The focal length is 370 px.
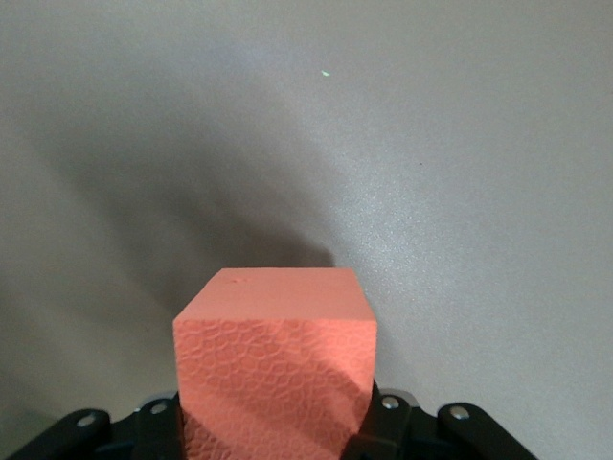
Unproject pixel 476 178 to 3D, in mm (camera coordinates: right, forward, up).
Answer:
(84, 184, 26)

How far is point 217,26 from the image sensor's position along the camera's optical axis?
0.569ft

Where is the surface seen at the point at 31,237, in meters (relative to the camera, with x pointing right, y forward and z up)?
(-0.137, 0.181, -0.003)

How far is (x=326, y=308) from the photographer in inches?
4.48

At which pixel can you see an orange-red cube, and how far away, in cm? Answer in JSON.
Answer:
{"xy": [276, 374], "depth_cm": 10.7}

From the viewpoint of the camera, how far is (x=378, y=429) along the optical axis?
98mm

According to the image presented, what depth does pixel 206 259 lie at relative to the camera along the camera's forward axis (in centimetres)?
18.5

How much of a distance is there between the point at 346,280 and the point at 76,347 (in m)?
0.146

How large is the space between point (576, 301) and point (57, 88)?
279mm

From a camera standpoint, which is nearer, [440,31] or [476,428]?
[476,428]

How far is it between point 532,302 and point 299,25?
18.1 centimetres

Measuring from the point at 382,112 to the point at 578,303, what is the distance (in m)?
0.142

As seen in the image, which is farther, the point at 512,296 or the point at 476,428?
the point at 512,296

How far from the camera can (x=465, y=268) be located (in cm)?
18.9

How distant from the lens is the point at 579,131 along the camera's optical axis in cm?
18.2

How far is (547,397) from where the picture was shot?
19.7 cm

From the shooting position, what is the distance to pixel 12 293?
18.4 cm
